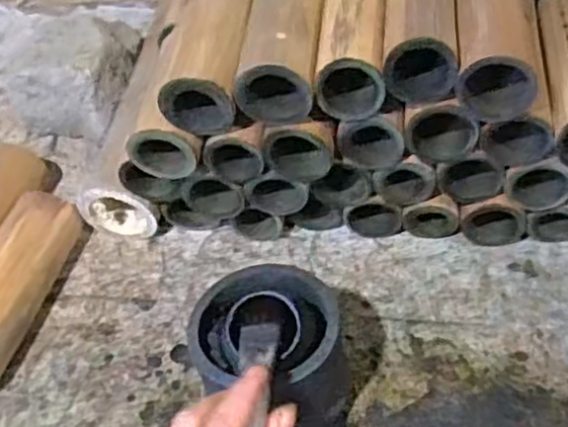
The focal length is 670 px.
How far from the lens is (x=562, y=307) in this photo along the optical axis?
21.45 inches

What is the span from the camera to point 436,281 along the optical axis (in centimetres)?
58.1

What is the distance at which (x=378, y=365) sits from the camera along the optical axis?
0.53m

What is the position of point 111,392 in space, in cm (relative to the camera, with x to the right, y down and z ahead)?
(-13.8, 14.5, 54.4)

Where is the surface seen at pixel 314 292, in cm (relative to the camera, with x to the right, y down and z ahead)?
(2.2, 5.6, 47.1)

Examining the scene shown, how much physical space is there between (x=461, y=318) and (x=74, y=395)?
325 millimetres

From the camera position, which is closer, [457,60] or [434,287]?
[457,60]

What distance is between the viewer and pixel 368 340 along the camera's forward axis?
0.55m

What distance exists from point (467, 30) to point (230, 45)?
177 mm

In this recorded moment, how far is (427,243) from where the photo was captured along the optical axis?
0.62 metres

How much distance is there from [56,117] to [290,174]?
315mm

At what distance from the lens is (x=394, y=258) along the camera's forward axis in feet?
2.00

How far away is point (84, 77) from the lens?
2.287ft

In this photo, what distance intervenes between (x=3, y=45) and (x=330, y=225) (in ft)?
1.72

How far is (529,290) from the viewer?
0.56 metres

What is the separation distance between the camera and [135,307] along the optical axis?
600 mm

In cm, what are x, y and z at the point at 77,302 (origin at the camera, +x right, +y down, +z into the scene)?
(-18.3, 8.2, 61.6)

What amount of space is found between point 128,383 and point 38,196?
199 mm

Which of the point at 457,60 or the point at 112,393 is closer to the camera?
the point at 457,60

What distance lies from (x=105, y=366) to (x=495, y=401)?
0.32 metres
